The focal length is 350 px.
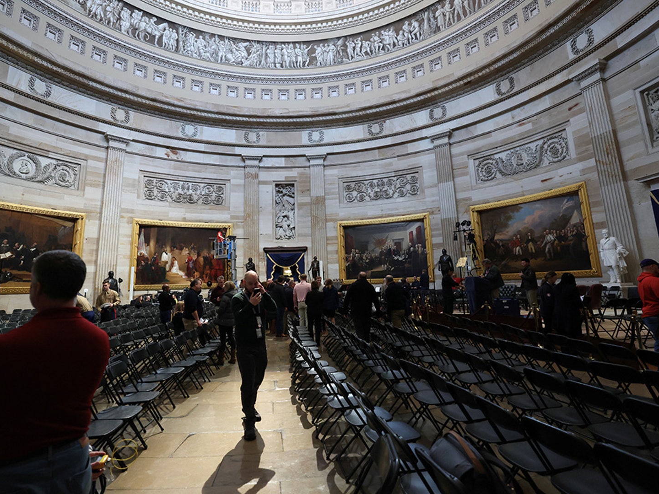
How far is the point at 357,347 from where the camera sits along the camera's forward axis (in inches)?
235

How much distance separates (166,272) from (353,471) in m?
16.0

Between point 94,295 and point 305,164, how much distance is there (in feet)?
39.4

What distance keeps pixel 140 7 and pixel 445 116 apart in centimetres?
1662

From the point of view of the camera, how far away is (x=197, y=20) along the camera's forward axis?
19.4m

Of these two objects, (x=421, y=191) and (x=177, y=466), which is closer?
(x=177, y=466)

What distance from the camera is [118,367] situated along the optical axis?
12.8 feet

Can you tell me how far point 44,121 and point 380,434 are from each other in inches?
725

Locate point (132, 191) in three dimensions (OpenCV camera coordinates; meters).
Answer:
(-9.42, -2.64, 16.25)

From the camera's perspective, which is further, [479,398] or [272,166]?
[272,166]

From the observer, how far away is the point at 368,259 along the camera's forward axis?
17.8 metres

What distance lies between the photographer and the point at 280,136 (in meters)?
19.5

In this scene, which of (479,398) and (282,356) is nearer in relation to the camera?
(479,398)

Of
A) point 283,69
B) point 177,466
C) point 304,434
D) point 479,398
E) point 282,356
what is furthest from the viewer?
point 283,69

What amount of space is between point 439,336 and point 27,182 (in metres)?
16.2

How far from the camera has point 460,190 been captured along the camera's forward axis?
16.6m

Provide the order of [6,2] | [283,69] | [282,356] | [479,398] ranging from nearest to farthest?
[479,398]
[282,356]
[6,2]
[283,69]

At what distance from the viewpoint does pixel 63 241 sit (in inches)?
558

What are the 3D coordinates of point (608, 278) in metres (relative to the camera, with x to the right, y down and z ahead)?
(9.07, 1.02, 11.91)

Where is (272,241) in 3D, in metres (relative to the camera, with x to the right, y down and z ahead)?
(-3.08, -0.28, 18.44)

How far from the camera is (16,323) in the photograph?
7402 mm

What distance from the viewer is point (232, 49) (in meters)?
20.0

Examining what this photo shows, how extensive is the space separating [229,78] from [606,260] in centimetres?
1928
